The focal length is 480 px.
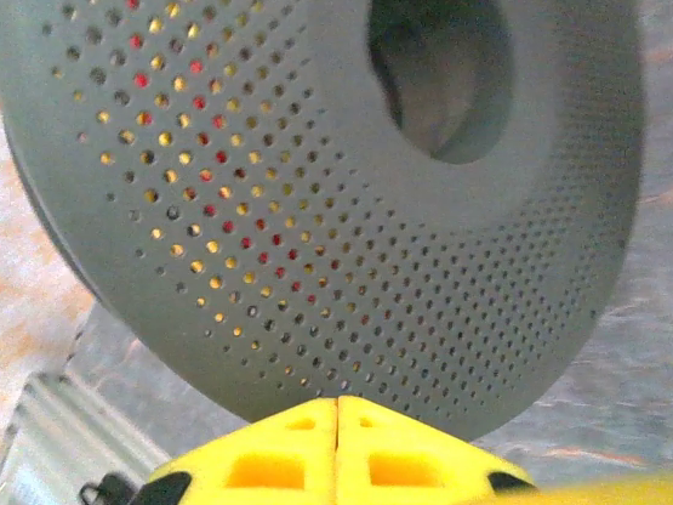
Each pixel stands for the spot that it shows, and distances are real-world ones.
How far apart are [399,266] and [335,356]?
0.029 metres

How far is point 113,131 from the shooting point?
0.285 feet

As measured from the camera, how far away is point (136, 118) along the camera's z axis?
0.089 metres

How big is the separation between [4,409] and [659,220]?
749 mm

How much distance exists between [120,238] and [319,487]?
5.7 cm

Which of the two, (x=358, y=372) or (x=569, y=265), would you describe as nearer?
(x=358, y=372)

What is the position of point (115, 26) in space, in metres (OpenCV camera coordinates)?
(-0.041, -0.042, 0.086)

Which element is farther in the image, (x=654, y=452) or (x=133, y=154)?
(x=654, y=452)

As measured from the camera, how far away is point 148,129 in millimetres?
90

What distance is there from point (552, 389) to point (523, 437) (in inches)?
1.49

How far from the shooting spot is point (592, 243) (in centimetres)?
17.2

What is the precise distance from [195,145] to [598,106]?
0.501ft

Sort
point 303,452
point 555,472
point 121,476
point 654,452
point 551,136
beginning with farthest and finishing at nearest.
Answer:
point 121,476 > point 555,472 > point 654,452 > point 551,136 > point 303,452

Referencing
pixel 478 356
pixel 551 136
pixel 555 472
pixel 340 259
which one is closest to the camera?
pixel 340 259

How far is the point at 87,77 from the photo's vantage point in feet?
0.276

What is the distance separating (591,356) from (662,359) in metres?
0.039

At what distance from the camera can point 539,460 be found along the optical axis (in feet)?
1.015

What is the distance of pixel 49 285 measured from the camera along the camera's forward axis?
24.27 inches

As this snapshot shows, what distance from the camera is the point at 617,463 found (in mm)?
287

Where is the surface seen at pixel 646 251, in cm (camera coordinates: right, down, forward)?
(19.9, 0.0, 30.1)

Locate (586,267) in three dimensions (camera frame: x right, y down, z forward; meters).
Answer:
(0.090, 0.005, 0.170)

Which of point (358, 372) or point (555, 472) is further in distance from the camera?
point (555, 472)

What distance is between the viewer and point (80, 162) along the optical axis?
0.084 m
